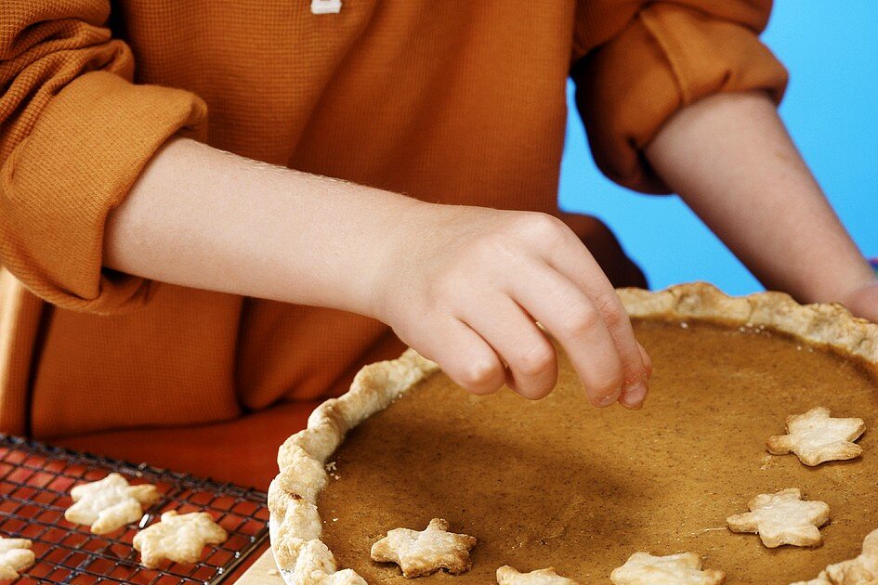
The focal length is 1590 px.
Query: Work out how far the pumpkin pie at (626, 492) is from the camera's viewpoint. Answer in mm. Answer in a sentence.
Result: The estimated depth of the pumpkin pie at (626, 492) from the camera is 585 mm.
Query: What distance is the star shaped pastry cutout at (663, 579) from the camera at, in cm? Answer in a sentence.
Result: From the viewpoint of this photo, the star shaped pastry cutout at (663, 579) is 52.1 cm away.
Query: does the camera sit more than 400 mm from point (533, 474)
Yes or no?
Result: yes
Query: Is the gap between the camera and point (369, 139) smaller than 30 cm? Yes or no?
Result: no
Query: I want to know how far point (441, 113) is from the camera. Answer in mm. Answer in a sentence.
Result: From the lens, point (441, 113) is about 768 mm away.
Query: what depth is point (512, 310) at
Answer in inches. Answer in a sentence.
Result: Seen from the camera, point (512, 310) lies at a depth of 21.0 in.
